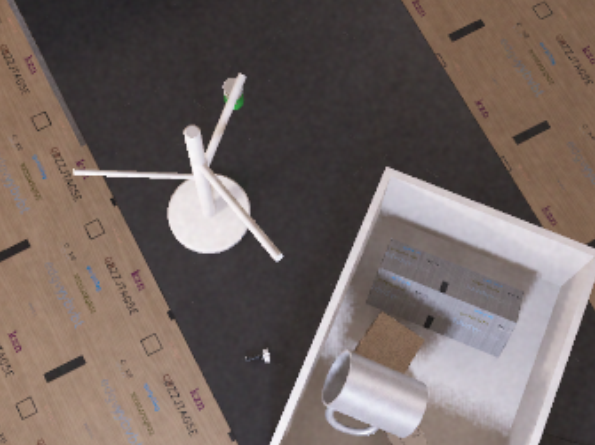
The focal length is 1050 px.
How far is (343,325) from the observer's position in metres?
1.484

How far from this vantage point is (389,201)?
4.803 ft

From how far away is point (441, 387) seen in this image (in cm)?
146.1

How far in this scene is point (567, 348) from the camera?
1.311 meters

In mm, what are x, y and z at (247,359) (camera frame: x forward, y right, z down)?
(1458, -70, 191)

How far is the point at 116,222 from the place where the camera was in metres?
2.298

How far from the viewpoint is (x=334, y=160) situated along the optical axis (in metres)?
1.559

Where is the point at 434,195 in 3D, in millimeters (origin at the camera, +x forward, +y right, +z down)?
(1376, 179, -35)

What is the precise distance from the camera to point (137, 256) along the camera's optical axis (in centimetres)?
227.7

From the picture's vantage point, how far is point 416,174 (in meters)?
1.554

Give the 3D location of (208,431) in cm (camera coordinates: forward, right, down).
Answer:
(217.1, -18.5, 43.5)

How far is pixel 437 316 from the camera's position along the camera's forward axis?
1424 mm
